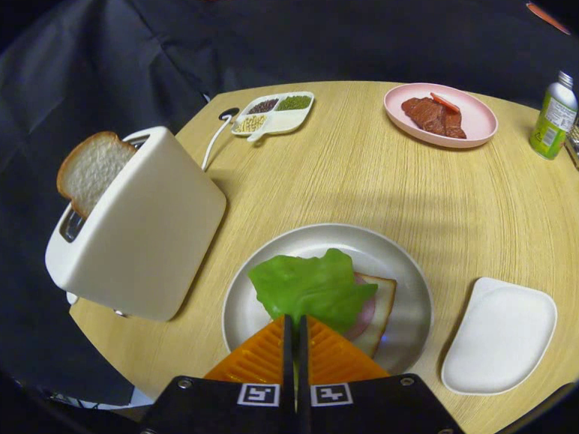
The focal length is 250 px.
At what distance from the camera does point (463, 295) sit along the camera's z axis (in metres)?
0.193

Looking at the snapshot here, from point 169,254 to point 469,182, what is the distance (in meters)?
0.382

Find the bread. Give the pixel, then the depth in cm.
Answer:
(382, 307), 19.8 cm

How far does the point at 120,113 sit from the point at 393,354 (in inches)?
41.56

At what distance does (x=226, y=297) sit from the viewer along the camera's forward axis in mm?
227

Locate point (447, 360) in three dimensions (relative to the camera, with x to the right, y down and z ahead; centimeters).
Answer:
(14.6, 15.3, 15.5)

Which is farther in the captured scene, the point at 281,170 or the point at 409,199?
the point at 281,170

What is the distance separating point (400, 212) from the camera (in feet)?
0.891

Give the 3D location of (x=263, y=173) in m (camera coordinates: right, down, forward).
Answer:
(-0.040, -0.077, 0.373)

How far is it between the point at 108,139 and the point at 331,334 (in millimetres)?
272

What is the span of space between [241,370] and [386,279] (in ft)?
0.562

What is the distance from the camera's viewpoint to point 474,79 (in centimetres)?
37.4

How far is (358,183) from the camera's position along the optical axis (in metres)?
0.314

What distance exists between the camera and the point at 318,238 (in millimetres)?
262

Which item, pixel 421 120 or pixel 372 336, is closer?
pixel 372 336

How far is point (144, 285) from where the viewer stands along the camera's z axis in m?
0.214

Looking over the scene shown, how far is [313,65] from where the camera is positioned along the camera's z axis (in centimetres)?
60.0

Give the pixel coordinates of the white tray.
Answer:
(500, 345)

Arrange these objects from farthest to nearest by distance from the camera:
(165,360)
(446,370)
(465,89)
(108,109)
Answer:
1. (108,109)
2. (465,89)
3. (165,360)
4. (446,370)

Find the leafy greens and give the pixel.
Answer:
[309,287]

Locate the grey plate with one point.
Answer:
(410, 270)

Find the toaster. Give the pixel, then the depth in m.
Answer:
(140, 229), 0.205 m
